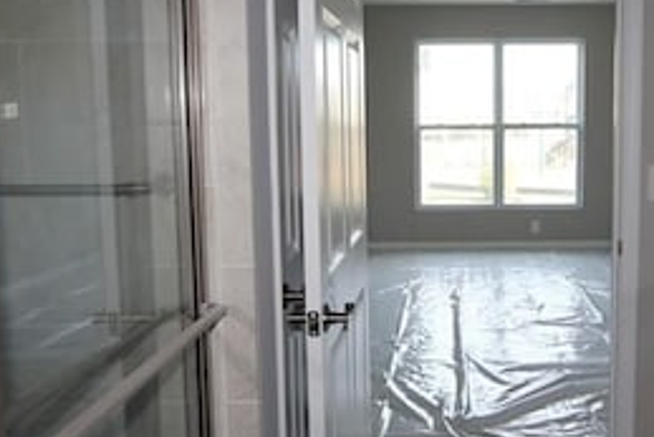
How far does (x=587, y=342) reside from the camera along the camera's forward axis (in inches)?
166

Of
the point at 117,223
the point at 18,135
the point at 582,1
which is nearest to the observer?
the point at 18,135

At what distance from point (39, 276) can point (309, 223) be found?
0.52m

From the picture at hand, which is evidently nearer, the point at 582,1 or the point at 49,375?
the point at 49,375

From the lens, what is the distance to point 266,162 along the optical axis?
1642 millimetres

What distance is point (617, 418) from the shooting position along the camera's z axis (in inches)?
96.4

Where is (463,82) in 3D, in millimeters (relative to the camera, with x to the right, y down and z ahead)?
(1483, -1462, 7472)

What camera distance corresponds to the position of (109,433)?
55.5 inches

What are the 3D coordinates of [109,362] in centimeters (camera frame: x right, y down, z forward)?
(-38, 26, 142)

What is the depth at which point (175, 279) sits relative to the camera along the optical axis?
5.19ft

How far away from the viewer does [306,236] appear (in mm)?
1575

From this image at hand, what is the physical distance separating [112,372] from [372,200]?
648 cm

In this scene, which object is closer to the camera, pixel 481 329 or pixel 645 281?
pixel 645 281

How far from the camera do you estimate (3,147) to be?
1181 millimetres

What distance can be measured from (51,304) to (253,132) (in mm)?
508

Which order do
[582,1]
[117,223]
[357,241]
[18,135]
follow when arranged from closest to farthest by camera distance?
1. [18,135]
2. [117,223]
3. [357,241]
4. [582,1]

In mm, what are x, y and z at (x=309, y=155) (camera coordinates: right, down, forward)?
(-25, -135, 1544)

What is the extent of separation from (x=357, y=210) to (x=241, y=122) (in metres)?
0.76

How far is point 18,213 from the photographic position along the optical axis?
3.92 ft

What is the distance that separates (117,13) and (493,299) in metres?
4.45

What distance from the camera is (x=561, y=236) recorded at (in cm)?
753

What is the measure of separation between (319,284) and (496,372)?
96.8 inches

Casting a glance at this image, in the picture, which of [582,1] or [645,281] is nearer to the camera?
[645,281]
